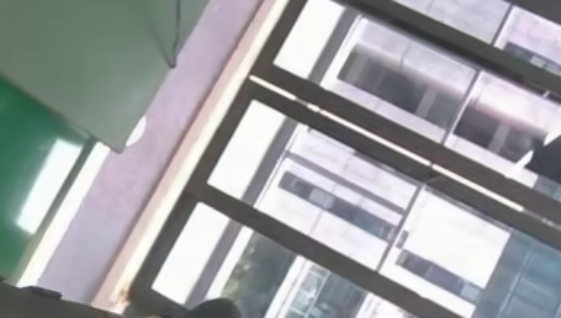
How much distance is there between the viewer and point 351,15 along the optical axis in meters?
3.209

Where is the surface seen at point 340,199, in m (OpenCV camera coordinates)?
(0.284, 0.190, 2.935)

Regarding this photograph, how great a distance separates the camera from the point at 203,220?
2997 millimetres

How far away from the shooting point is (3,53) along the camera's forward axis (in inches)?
21.54

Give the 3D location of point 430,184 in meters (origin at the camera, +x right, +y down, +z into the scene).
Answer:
(0.699, 0.119, 2.880)

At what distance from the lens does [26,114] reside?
68.2 cm

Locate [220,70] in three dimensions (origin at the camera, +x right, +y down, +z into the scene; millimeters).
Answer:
(-272, -406, 2954)

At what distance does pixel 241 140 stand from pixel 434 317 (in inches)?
48.66

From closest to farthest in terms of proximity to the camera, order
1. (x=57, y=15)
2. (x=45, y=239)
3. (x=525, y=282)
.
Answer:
(x=57, y=15) → (x=45, y=239) → (x=525, y=282)

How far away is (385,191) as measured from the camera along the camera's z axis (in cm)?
290.9

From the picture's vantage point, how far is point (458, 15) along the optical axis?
10.194 feet

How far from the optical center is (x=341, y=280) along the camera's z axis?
281.1cm

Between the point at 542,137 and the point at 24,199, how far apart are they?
8.500 feet

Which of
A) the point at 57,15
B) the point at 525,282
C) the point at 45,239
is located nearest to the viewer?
the point at 57,15

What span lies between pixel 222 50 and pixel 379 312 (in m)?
1.382

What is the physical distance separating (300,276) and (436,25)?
1.391 metres

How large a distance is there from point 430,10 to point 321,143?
2.861 ft

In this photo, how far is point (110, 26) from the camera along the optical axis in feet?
2.196

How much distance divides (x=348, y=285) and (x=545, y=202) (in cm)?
95.8

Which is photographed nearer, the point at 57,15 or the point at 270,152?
the point at 57,15

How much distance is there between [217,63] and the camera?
2916 mm

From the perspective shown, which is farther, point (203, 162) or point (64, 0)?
point (203, 162)
